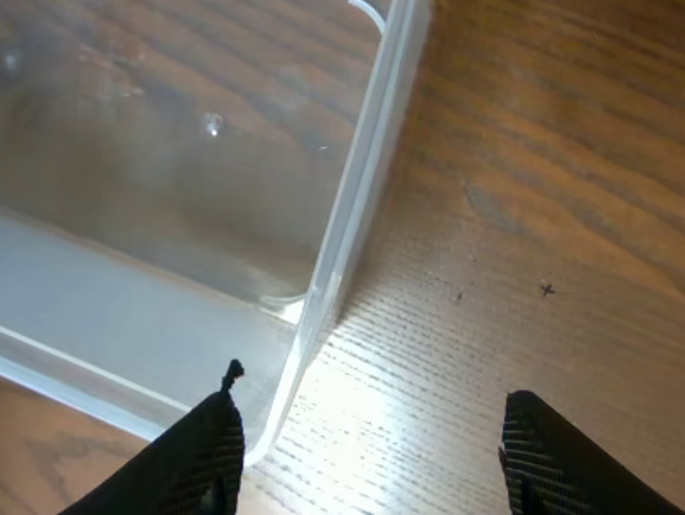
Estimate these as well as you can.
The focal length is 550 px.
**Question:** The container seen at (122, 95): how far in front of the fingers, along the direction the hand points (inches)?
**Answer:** 8.0 inches from the fingertips.

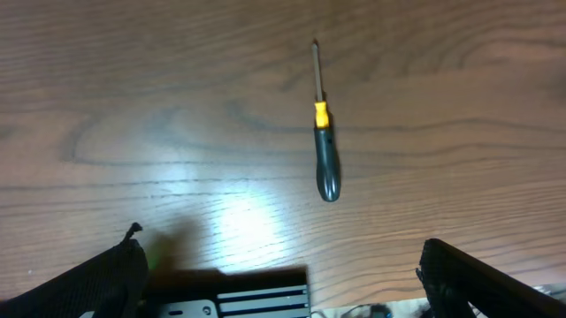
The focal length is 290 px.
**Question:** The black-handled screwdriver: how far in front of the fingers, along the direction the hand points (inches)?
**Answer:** 6.8 inches from the fingertips.

